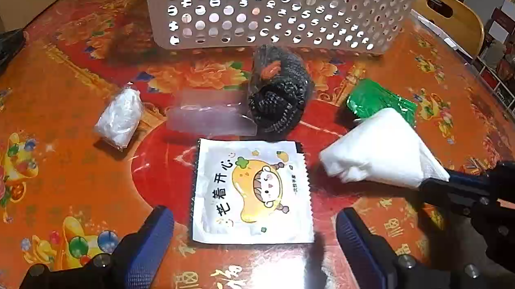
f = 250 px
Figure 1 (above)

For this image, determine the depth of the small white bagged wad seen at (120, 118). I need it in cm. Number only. 13.9
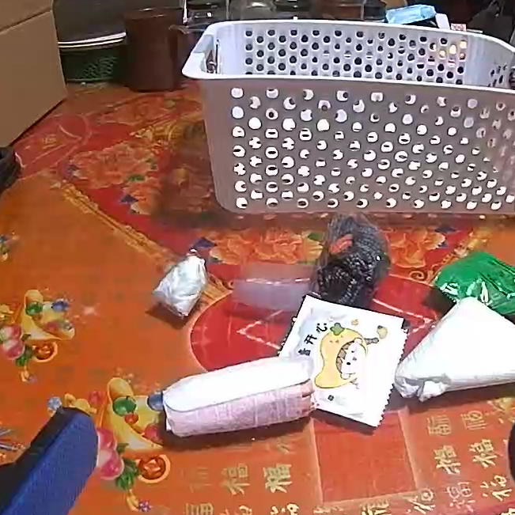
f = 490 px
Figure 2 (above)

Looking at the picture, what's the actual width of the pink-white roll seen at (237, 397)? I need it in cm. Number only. 3.3
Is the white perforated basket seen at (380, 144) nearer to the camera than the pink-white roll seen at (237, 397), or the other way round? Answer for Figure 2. pink-white roll
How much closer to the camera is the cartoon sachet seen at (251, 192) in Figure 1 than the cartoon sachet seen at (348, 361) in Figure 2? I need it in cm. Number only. 12.7
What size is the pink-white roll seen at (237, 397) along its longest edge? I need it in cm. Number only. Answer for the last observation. 7.5
